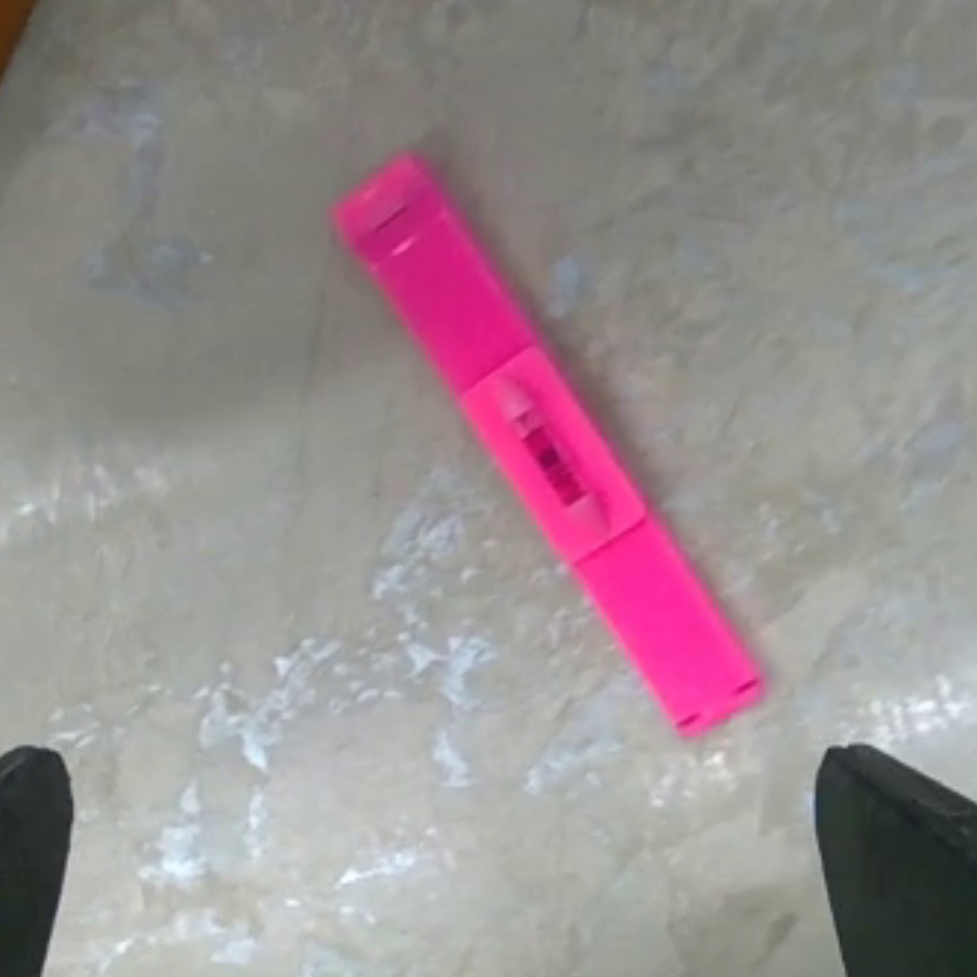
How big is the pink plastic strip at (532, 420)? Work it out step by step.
Physical span ≈ 15.8 cm
Opposite edges: (370, 181), (730, 713)
Apparent span = √((730 − 370)² + (713 − 181)²) = 642 px
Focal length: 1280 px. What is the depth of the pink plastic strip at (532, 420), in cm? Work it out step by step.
Depth = focal length × physical span ÷ apparent span = 1280 × 15.8 ÷ 642 = 31.5 cm
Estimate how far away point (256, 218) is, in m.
0.325
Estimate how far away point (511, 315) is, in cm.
30.9
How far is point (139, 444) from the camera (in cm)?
34.5
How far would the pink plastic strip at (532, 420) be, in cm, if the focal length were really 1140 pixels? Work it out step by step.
Depth = focal length × physical span ÷ apparent span = 1140 × 15.8 ÷ 642 = 28.1 cm
